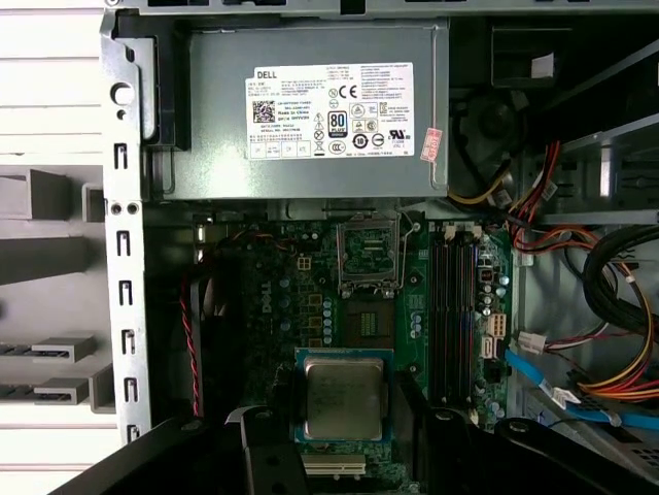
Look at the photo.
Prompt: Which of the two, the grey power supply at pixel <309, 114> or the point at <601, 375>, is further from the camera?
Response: The point at <601, 375> is more distant.

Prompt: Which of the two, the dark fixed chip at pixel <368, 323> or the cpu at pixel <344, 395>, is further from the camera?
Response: The dark fixed chip is more distant.

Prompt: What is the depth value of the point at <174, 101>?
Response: About 18.0 cm from the camera.

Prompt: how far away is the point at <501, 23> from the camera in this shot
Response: Estimated at 18.4 cm.

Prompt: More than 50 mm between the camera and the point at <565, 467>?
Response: Yes

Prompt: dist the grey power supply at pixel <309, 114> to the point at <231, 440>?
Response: Straight line: 14.3 cm.

